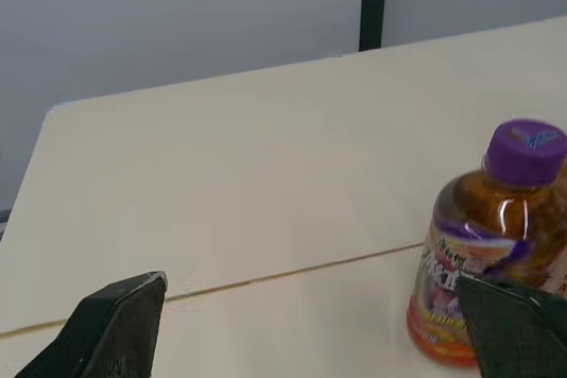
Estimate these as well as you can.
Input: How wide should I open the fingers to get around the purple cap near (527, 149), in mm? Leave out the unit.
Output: 28
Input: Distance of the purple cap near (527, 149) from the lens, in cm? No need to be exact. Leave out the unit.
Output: 17
